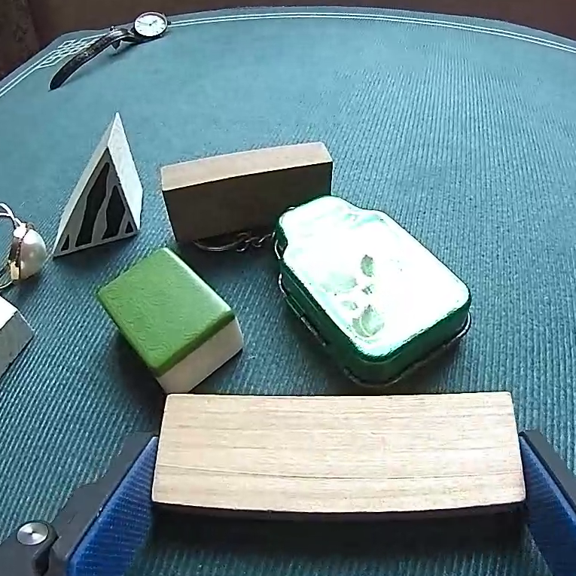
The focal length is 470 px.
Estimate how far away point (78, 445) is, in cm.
12.0
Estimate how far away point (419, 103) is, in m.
0.238
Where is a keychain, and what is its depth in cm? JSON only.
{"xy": [376, 290], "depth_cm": 13.1}
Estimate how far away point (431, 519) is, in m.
0.109
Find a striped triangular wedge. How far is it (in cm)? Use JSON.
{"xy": [105, 196], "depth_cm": 15.6}
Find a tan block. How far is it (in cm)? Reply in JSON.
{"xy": [248, 192], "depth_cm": 15.4}
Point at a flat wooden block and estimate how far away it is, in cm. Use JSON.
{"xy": [339, 452], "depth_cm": 10.5}
